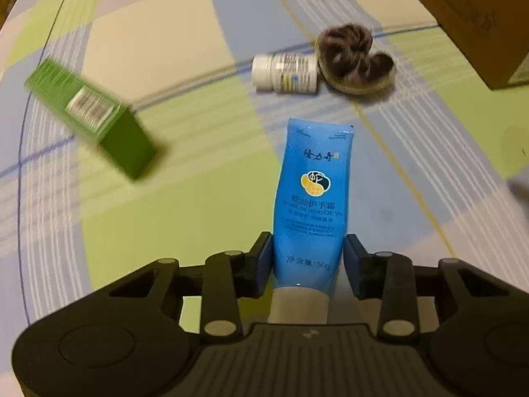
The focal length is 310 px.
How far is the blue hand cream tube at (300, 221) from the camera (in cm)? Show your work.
Real span ≈ 4.0 cm
Edge pixels: (273, 219), (346, 225)
Apparent span = sqrt((346 - 273)^2 + (225 - 219)^2) = 73 px
Distance from the camera = focal length * real span / apparent span = 310 * 4.0 / 73 = 17.0 cm
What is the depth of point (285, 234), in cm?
15.7
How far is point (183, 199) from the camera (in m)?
0.182
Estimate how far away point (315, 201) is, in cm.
16.9
